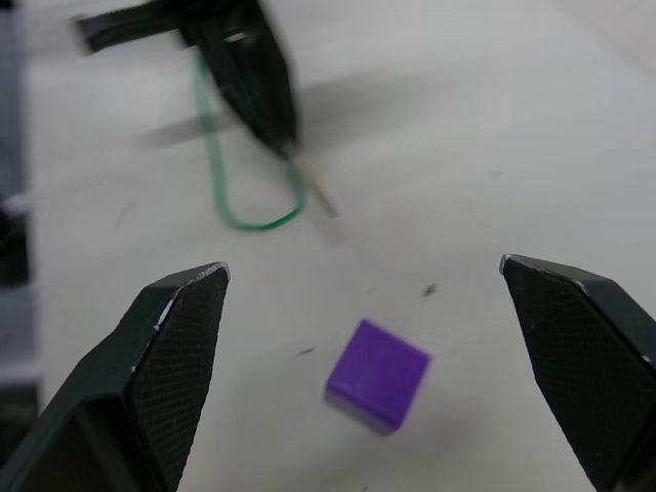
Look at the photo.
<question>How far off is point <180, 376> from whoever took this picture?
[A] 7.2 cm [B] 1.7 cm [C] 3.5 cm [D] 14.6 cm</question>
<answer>A</answer>
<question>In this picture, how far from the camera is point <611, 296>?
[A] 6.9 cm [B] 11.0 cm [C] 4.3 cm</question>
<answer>A</answer>
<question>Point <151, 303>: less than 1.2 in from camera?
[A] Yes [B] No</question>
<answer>B</answer>
